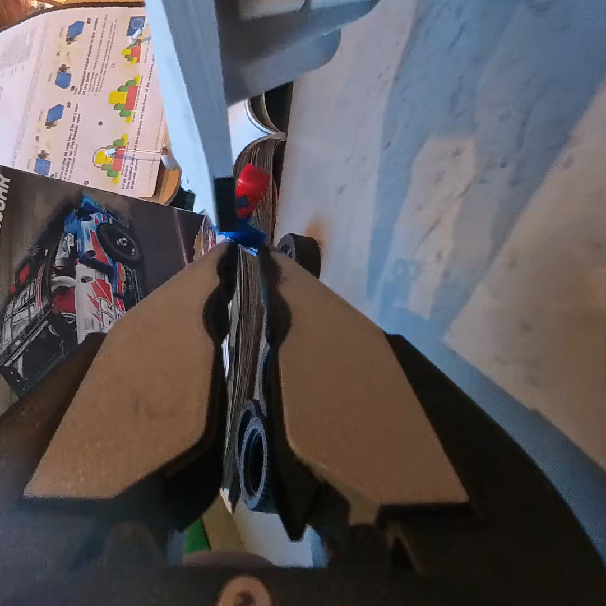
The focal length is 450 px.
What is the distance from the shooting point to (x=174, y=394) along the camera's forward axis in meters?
0.08

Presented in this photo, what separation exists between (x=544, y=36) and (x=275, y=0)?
7.2 cm

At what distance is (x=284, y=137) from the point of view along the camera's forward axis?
0.33 metres

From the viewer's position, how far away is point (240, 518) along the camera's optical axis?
291 mm

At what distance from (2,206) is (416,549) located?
1.644 feet

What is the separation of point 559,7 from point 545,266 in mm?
68

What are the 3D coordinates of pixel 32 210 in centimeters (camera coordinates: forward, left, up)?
(43.4, 28.3, 9.7)

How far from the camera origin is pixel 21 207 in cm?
43.0

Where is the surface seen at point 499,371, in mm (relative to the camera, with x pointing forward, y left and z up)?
(123, -48, -17)

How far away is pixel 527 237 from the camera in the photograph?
121 mm

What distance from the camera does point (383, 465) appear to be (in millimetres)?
72

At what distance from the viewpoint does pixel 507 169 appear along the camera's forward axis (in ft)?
0.43

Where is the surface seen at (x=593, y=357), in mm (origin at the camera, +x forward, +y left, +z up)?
(102, -58, -11)

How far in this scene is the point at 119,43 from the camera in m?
0.59

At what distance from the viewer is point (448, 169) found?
15.3cm
